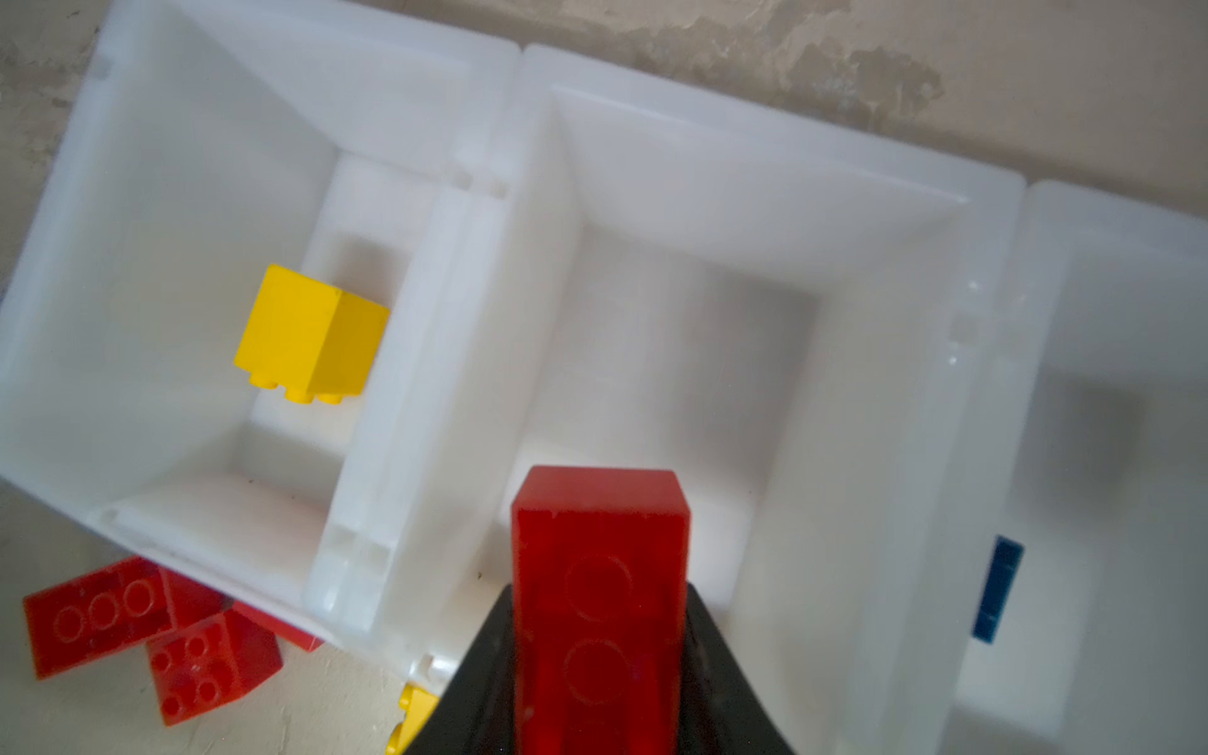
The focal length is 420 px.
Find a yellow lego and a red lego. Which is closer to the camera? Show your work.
Yellow lego: at (307, 333), depth: about 15.8 cm
Red lego: at (598, 543), depth: about 7.3 cm
Comparison: 7.3 < 15.8
Closer: red lego
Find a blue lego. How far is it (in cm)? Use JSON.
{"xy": [996, 588], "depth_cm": 13.7}
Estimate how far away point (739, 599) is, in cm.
15.7
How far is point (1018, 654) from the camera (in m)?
0.154
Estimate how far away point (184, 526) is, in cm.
14.8
